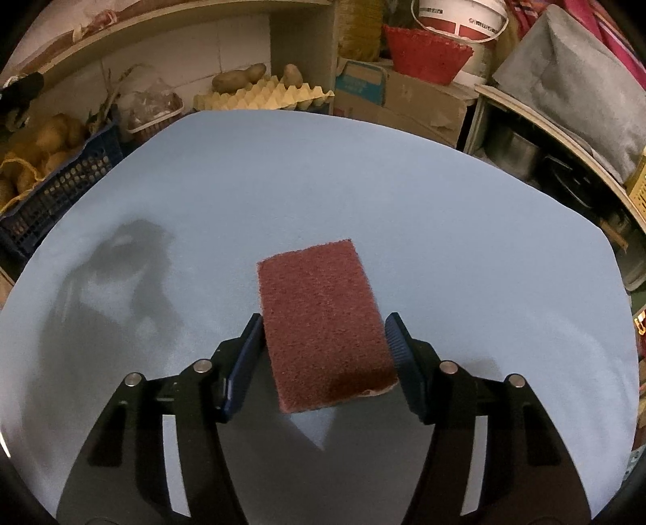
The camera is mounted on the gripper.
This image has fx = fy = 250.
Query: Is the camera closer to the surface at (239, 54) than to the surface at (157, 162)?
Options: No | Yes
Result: No
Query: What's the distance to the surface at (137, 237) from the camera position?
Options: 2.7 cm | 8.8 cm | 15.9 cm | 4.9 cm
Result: 15.9 cm
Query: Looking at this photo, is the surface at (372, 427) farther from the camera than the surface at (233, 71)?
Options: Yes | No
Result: No
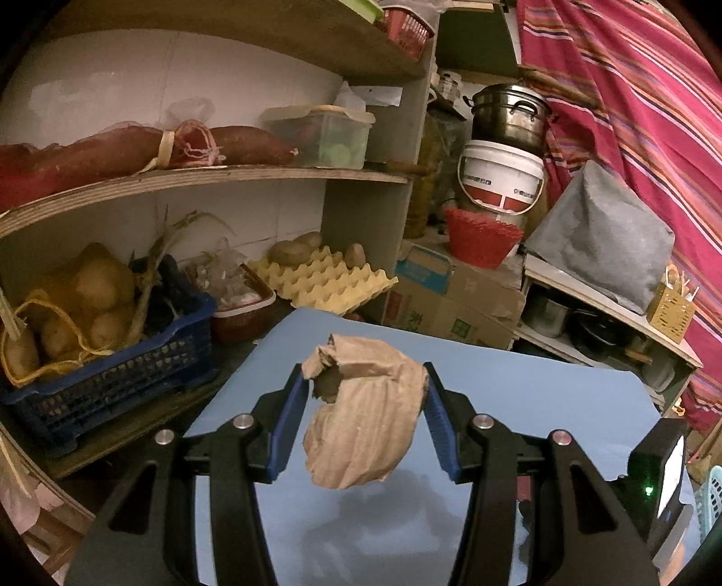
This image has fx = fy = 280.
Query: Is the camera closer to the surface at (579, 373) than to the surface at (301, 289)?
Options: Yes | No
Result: Yes
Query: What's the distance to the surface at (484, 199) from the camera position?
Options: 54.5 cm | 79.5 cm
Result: 79.5 cm
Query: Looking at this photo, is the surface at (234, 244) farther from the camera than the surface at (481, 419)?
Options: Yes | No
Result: Yes
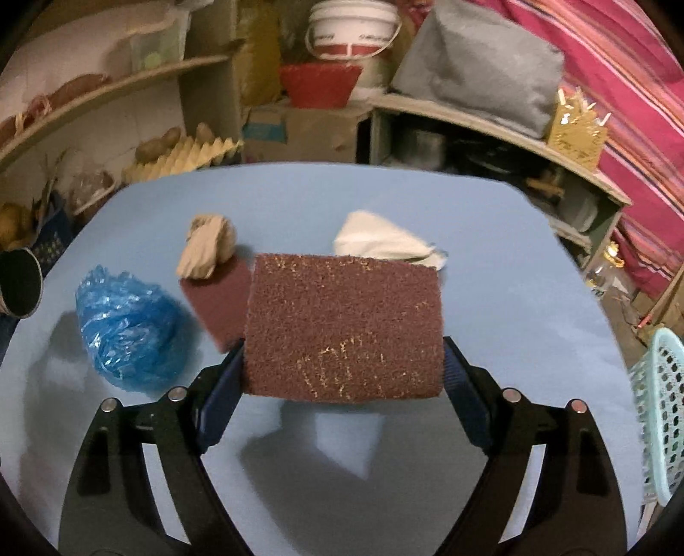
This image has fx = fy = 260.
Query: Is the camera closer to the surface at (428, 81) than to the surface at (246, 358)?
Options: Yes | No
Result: No
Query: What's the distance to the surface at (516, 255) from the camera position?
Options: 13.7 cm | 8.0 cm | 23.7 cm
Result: 23.7 cm
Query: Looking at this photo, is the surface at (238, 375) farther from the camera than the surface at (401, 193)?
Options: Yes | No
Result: No
